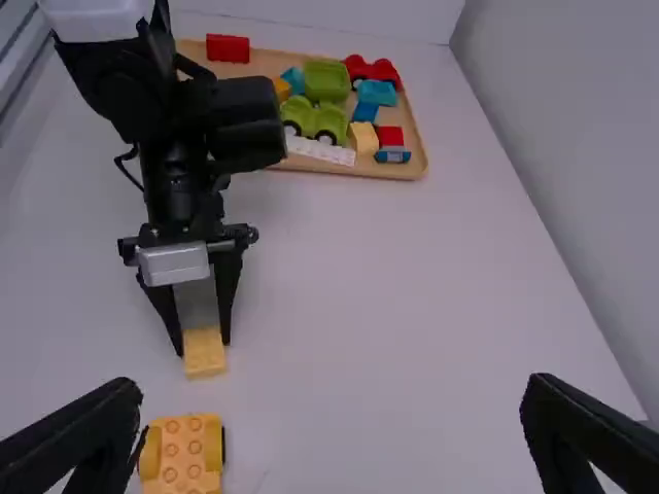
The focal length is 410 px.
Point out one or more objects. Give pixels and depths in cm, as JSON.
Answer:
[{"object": "brick", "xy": [204, 353], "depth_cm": 33.7}]

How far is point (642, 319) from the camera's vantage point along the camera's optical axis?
43.2 centimetres

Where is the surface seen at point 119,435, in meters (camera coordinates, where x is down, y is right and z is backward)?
(0.040, -0.046, -0.086)

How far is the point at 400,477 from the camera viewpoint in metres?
0.32

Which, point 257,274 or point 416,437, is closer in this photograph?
point 416,437

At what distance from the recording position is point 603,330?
47.2cm

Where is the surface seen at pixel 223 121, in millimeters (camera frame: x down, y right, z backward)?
(-98, -80, -303)

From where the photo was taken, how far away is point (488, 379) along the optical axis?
39.0 cm

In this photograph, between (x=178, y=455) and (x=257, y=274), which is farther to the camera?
(x=257, y=274)

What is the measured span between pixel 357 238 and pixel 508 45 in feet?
1.50

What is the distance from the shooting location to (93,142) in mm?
473

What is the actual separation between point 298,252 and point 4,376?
270 mm

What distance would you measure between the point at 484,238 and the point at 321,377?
278mm

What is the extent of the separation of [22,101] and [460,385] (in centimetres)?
59.8

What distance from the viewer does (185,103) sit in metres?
0.30

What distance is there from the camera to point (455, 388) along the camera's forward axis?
1.241 feet

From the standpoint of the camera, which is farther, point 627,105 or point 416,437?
point 627,105

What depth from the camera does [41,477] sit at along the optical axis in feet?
0.21
